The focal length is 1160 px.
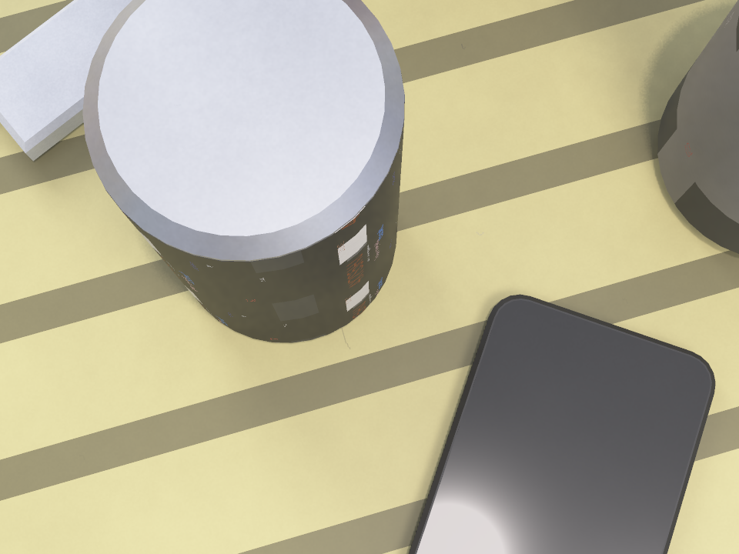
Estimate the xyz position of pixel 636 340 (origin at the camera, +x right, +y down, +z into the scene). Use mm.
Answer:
(78, 18, 338)

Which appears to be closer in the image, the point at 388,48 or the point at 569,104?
the point at 388,48

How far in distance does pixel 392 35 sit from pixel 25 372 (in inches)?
6.02

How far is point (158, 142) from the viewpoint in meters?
0.232

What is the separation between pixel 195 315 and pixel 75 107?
73 mm

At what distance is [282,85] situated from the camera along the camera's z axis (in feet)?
0.768

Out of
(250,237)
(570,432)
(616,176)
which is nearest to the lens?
(250,237)

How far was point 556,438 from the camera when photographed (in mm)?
332

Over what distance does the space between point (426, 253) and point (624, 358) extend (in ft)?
0.218

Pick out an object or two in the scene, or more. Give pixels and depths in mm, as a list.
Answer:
- can [255, 153]: 231 mm

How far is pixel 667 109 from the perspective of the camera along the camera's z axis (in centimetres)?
34.7

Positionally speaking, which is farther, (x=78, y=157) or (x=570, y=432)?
(x=78, y=157)

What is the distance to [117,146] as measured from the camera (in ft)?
0.760

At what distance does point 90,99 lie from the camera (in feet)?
0.774

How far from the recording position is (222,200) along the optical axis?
9.03 inches

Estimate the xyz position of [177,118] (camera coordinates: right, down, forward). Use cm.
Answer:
(-3.9, -3.2, 23.3)

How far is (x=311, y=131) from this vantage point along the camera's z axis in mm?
232

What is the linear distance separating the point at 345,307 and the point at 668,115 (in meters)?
0.113
